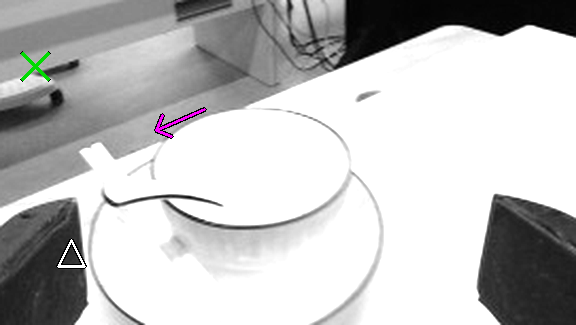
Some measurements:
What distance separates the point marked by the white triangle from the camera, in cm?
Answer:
8.3 centimeters
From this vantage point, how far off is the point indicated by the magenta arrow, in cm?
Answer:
161.0 centimeters
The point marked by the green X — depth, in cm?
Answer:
119.2 centimeters
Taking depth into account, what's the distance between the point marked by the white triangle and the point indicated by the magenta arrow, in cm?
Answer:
159.1 centimeters
